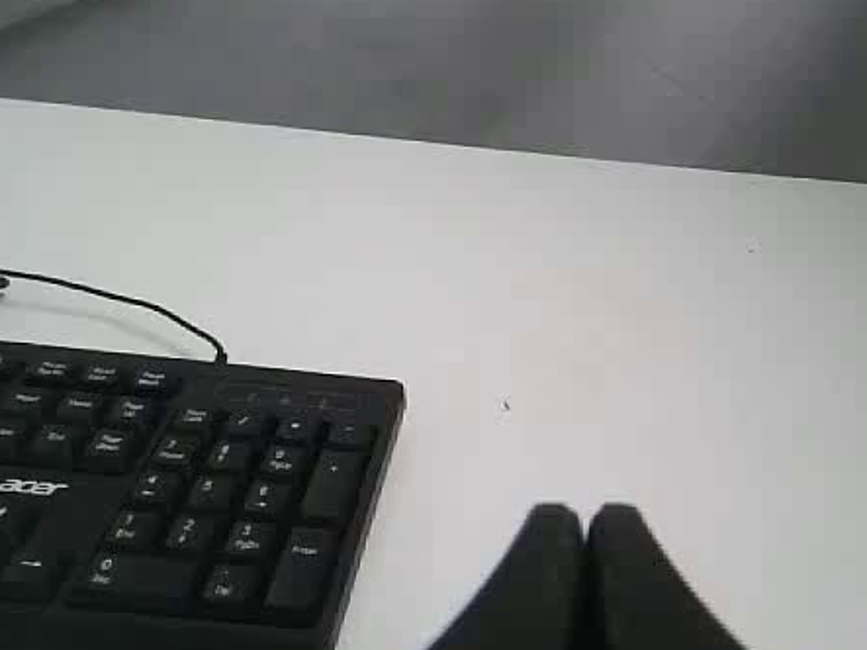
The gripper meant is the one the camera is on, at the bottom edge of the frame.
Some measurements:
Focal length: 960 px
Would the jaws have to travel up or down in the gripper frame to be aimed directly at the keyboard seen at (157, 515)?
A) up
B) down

B)

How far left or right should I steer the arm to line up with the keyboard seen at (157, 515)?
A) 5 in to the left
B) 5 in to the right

A)

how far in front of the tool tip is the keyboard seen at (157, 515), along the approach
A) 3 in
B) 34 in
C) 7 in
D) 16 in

C)

